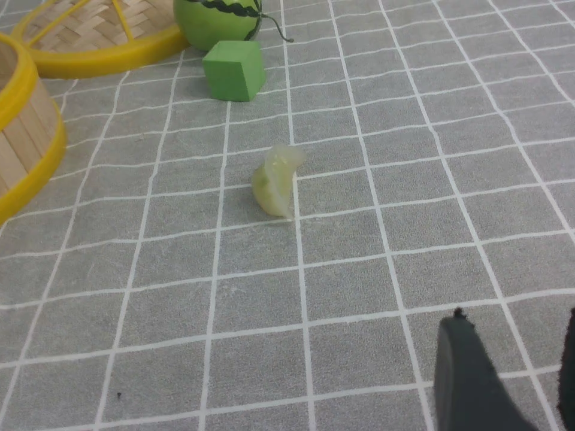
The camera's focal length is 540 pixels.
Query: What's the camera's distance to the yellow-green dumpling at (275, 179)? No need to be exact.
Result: 33 centimetres
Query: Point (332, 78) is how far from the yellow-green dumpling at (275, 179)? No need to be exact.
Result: 15 centimetres
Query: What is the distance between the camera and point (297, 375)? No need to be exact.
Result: 25 centimetres
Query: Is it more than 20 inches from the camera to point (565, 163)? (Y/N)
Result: N
